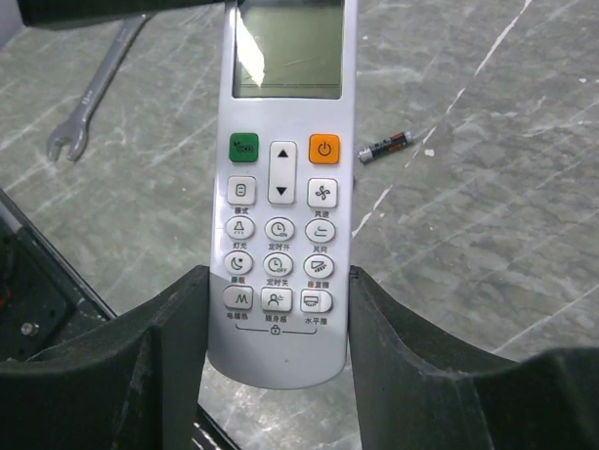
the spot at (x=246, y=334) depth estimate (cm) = 13.4
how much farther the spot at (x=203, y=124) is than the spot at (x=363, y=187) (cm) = 6.1
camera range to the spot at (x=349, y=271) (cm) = 13.3
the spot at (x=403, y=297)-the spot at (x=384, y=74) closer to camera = spot at (x=403, y=297)
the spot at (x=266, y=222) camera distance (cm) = 13.6
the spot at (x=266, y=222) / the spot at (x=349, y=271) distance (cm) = 3.0
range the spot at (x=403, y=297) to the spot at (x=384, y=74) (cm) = 18.7
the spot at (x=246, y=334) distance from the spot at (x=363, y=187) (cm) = 21.7
